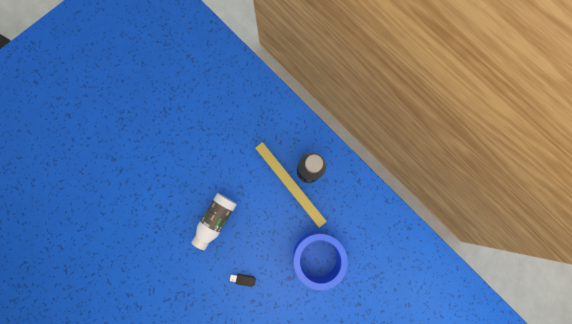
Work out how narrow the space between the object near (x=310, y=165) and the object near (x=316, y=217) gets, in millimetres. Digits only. 13
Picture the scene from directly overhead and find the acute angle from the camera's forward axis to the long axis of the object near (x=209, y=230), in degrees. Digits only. 27
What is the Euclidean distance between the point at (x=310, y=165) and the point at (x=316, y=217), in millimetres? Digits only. 133
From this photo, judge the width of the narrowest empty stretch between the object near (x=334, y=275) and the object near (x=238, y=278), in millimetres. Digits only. 79
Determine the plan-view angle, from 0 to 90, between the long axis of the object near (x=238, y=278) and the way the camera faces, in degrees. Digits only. 83
